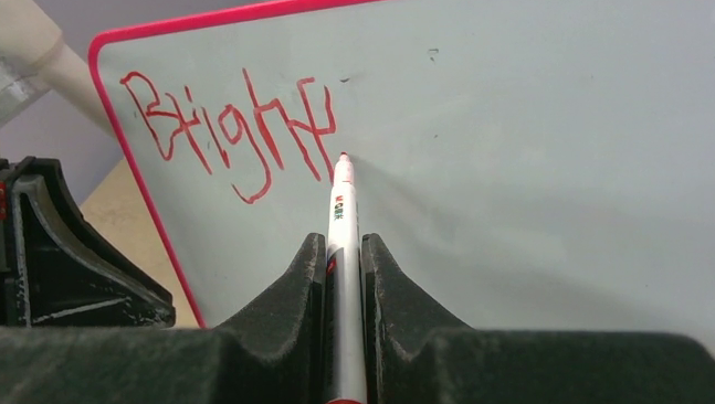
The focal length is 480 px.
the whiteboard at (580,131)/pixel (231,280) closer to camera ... The whiteboard at (580,131).
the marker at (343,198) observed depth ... 0.173 metres.
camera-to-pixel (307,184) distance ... 0.234 metres.
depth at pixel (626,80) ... 0.149 metres.
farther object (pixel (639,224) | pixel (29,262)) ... Pixel (29,262).
